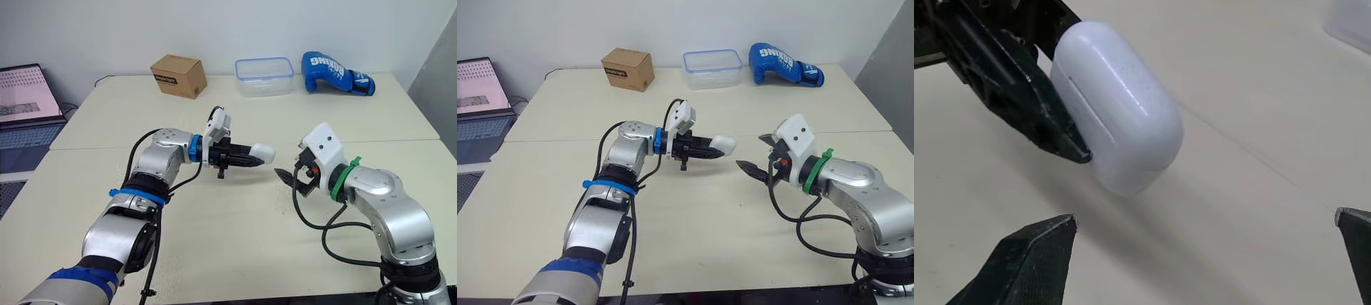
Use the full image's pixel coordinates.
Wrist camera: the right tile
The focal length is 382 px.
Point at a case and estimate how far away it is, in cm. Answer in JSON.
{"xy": [1116, 103], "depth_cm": 11.7}
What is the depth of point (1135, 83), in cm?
11.8
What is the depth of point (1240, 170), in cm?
30.8
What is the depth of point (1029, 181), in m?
0.269
